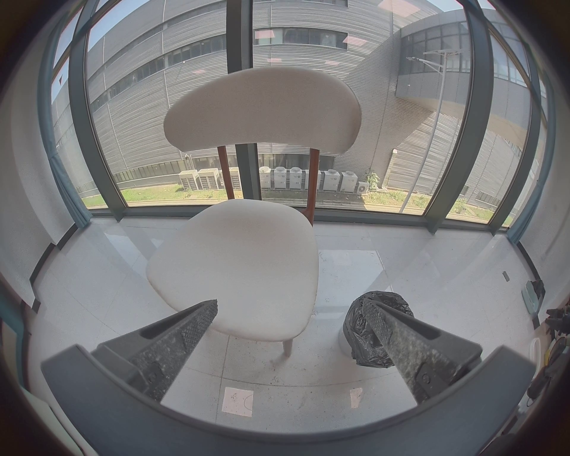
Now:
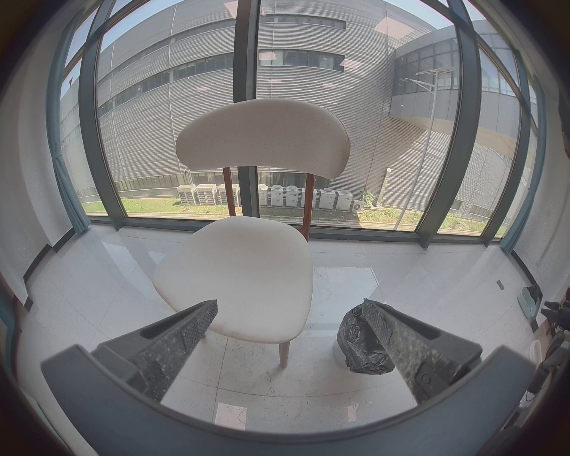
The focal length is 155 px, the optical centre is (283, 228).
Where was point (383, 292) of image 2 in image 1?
[388, 277]
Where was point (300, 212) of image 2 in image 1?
[304, 194]
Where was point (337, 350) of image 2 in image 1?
[343, 340]
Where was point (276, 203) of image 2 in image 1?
[279, 185]
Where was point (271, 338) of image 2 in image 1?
[273, 337]
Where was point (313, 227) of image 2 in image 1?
[317, 209]
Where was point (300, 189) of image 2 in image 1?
[304, 170]
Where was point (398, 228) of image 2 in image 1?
[404, 211]
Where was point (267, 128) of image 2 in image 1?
[265, 98]
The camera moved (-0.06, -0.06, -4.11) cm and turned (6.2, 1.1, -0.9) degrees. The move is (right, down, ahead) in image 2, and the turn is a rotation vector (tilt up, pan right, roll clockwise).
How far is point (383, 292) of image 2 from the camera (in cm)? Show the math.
In image 1: (388, 277)
Lens distortion: too large to triangulate
Estimated depth ≈ 75.7 cm
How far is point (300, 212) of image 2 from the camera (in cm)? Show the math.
In image 1: (304, 194)
Lens distortion: small
Corrected for the turn = (304, 194) rotated by (-6.2, -1.1, 0.9) degrees = (301, 212)
Shift in x = 301 - 300 = 1 px, too small to triangulate
Estimated depth ≈ 109.5 cm
